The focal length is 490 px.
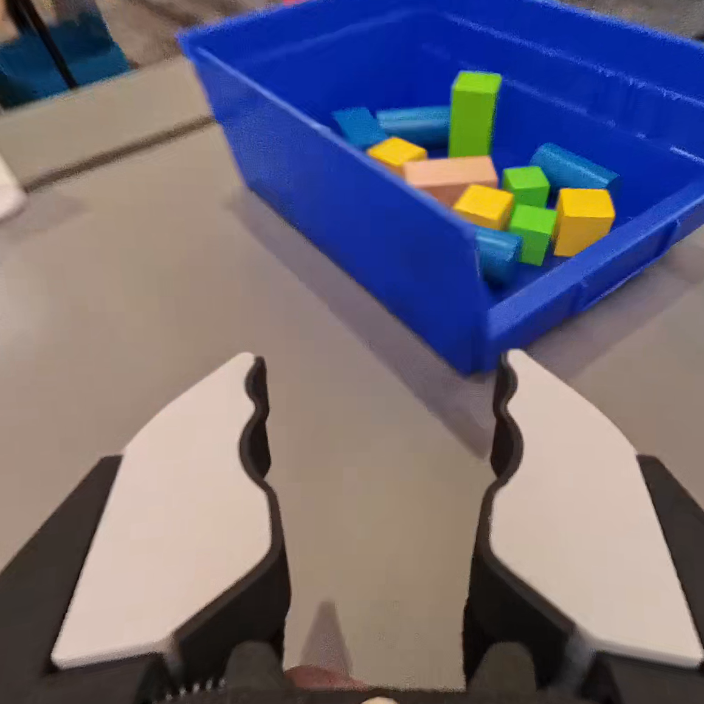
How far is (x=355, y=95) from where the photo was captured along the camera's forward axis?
1.421 feet

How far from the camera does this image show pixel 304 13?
0.379 m

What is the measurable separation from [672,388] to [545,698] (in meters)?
0.246

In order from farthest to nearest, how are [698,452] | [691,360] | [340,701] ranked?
[691,360] > [698,452] > [340,701]

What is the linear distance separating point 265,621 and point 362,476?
0.161 metres

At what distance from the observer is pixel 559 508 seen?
0.075 m

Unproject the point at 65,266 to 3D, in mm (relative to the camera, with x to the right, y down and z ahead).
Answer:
(-197, -56, 363)

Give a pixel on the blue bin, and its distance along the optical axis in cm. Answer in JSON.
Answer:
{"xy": [352, 224], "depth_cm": 27.2}

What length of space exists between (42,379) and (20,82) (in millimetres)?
1903

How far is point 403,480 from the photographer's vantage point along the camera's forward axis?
0.225 metres

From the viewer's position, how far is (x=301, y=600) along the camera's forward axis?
0.195 meters

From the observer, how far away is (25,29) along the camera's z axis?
2.105m

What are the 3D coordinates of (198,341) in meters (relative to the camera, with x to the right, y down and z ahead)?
(-0.090, -0.004, 0.301)

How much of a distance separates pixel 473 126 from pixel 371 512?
288 mm

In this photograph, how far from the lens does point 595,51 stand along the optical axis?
12.54 inches

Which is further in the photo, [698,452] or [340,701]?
[698,452]

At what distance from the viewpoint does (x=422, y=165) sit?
1.134 ft

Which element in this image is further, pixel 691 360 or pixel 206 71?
pixel 206 71
